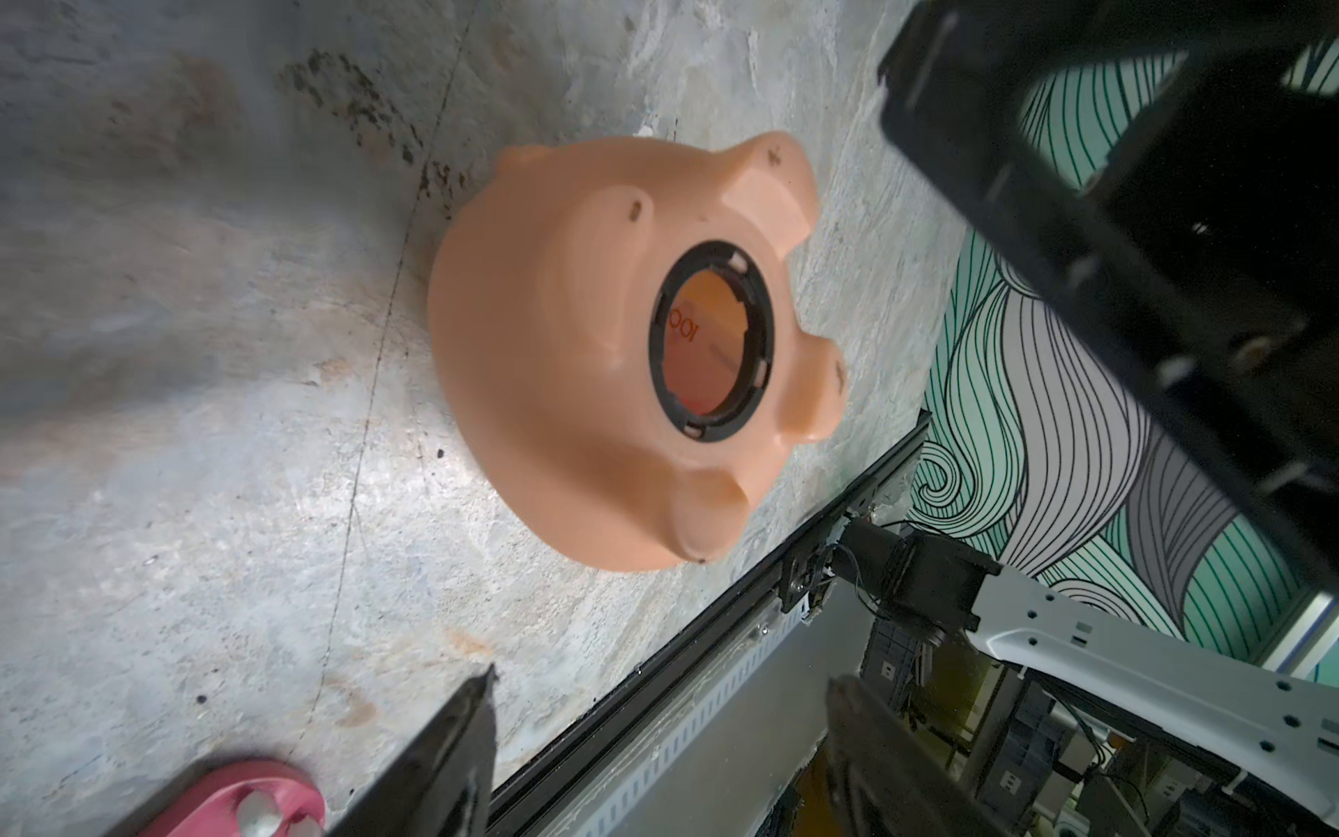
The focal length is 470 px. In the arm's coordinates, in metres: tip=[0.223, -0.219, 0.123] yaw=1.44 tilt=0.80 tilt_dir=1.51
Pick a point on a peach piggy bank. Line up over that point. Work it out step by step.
Peach piggy bank: at (639, 381)
Spot straight below the gripper: (432, 482)
Offset right in the image ≈ 0.016 m
Offset up in the image ≈ 0.053 m
Image right, in the arm's axes = (cos(yaw), sin(yaw)) = (cos(1.44), sin(1.44)) = (0.130, 0.991)
Image up, in the arm's axes = (-sin(yaw), cos(yaw)) = (-0.991, 0.130)
Move = offset right × image right + offset up × image up = 0.016 × (0.130, 0.991) + 0.053 × (-0.991, 0.130) = (-0.050, 0.023) m
New position = tip + move = (0.223, -0.219) + (-0.050, 0.023) = (0.173, -0.196) m
Length of the move = √((-0.050)² + 0.023²) = 0.055 m
Lined up already (within 0.02 m)? 0.055 ≥ 0.02, so no
